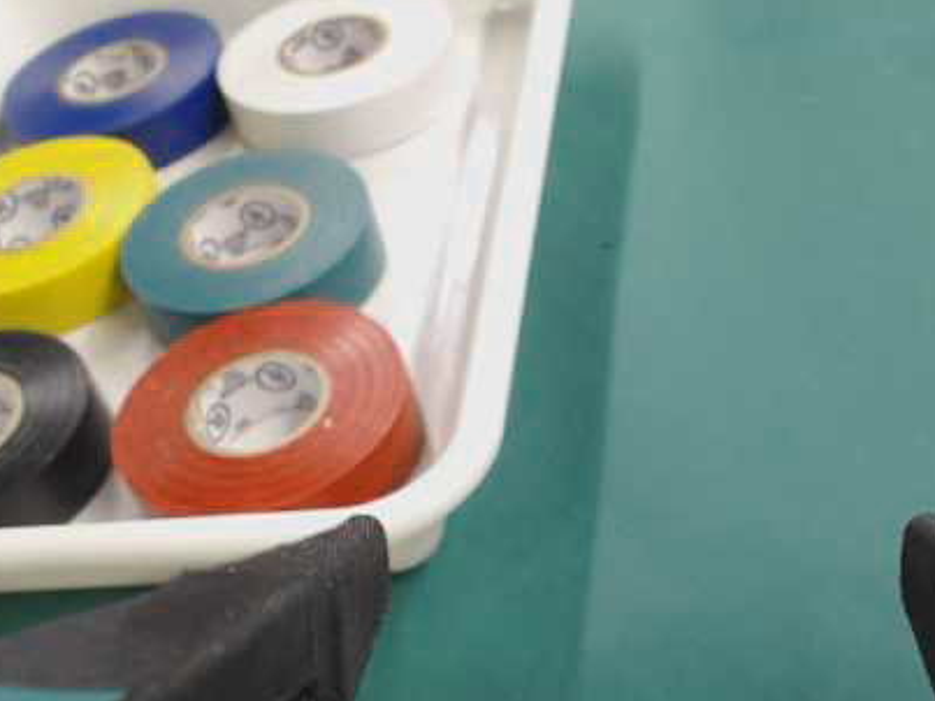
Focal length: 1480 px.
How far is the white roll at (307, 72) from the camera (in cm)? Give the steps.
Real size ~ 7.6 cm
Edge pixels: (219, 77), (453, 66)
Size in the image = sqrt((453 - 219)**2 + (77 - 66)**2) = 234 px
Depth = focal length * real size / size in the image = 1480 * 7.6 / 234 = 48.1 cm
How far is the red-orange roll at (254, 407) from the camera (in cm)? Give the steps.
Real size ~ 7.5 cm
Edge pixels: (119, 414), (413, 399)
Size in the image = sqrt((413 - 119)**2 + (414 - 399)**2) = 294 px
Depth = focal length * real size / size in the image = 1480 * 7.5 / 294 = 37.8 cm
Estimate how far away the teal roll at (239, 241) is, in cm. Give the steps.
Real size ~ 7.1 cm
Edge pixels: (124, 265), (372, 214)
Size in the image = sqrt((372 - 124)**2 + (265 - 214)**2) = 253 px
Depth = focal length * real size / size in the image = 1480 * 7.1 / 253 = 41.5 cm
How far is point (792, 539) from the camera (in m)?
0.337
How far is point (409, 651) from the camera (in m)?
0.333
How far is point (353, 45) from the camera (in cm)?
47.8
